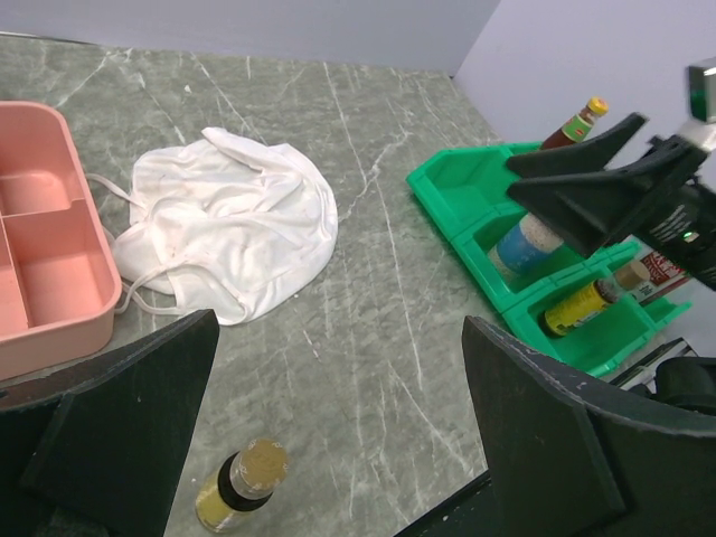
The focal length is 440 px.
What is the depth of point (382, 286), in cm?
54.9
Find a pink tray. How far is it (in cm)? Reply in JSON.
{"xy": [60, 285], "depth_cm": 39.6}
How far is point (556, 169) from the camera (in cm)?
40.8
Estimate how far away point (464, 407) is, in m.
0.494
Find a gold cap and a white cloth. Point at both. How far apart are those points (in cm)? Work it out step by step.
Gold cap: at (264, 459), depth ≈ 24.1 cm
White cloth: at (235, 215), depth ≈ 48.8 cm
Difference in the image plane ≈ 18.6 cm
Depth difference = 48.8 − 24.1 = 24.7 cm
Total distance = √(difference in the image plane² + depth difference²) = √(18.6² + 24.7²) = 30.9 cm
